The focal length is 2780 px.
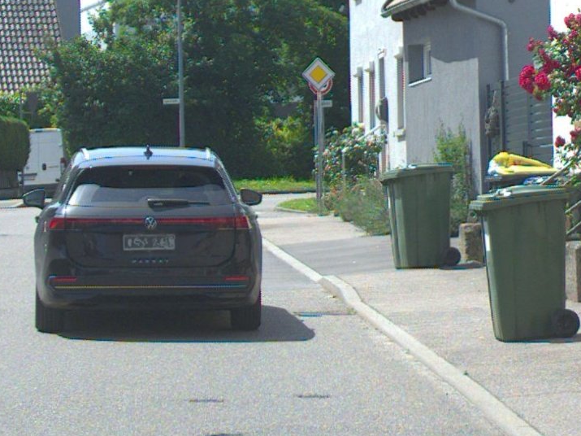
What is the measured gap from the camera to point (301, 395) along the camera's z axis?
1644cm

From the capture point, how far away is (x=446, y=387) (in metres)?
17.1

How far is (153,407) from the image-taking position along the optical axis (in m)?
15.8

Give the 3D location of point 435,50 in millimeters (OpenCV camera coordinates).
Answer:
(2217, -2547, 42502)

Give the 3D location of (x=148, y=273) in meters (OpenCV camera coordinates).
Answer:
(-1.05, 0.41, 20.60)

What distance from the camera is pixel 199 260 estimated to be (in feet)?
68.5

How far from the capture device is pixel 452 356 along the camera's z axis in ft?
62.2

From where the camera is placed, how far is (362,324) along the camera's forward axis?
22748 millimetres

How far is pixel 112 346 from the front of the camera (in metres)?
20.5

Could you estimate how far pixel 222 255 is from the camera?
2095 centimetres

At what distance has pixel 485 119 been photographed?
122 ft
